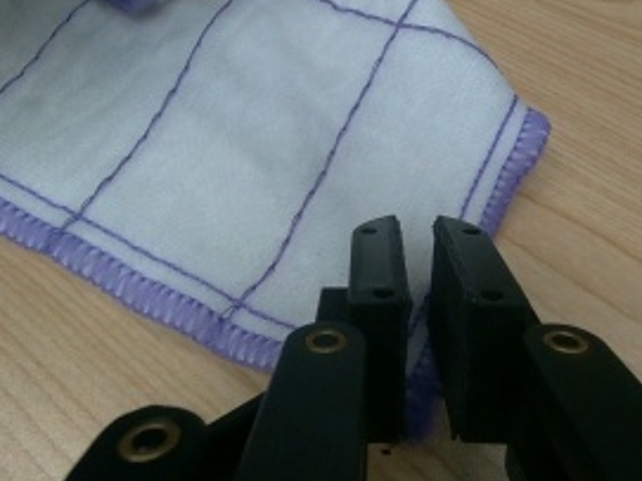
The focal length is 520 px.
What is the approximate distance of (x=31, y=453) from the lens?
0.333ft

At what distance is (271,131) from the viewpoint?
0.132 meters

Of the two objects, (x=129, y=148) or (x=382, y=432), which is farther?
(x=129, y=148)

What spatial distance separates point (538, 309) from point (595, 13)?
0.110m

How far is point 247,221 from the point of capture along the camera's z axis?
0.398 feet

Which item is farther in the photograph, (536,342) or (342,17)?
(342,17)

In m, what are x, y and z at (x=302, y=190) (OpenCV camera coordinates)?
(-0.004, -0.012, 0.124)

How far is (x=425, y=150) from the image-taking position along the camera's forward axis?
126mm

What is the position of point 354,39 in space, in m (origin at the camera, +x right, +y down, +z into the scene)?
(0.009, -0.056, 0.142)

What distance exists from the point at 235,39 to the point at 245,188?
0.049 m

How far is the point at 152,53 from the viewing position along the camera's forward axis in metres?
0.148

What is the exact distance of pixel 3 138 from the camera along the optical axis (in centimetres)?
13.6

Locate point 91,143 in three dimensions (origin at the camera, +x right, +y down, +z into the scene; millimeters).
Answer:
(-57, -24, 134)

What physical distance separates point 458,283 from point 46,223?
9.8 cm

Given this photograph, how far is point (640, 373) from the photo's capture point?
0.103 metres

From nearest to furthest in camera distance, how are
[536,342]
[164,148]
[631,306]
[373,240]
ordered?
[536,342] → [373,240] → [631,306] → [164,148]

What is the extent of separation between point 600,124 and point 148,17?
0.133 m

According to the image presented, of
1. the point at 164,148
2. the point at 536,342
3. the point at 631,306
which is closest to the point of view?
the point at 536,342

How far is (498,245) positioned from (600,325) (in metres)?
0.028

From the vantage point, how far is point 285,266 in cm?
11.5

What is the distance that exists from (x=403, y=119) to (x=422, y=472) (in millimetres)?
82

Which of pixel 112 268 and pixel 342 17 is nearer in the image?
pixel 112 268

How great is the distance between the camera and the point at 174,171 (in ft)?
0.422
